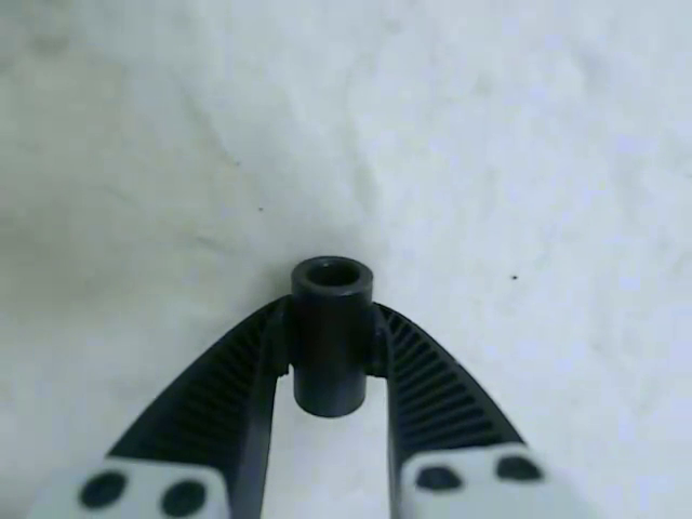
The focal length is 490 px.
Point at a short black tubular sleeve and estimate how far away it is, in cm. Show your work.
Pixel: (332, 368)
Endpoints: (321, 416), (340, 257)
Size in the image = sqrt((340 - 321)**2 + (416 - 257)**2) = 160 px
True size ~ 4.1 cm
Depth = focal length * true size / size in the image = 490 * 4.1 / 160 = 12.6 cm
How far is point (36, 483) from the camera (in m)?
0.146
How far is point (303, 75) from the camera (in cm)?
11.3
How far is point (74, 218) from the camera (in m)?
0.122
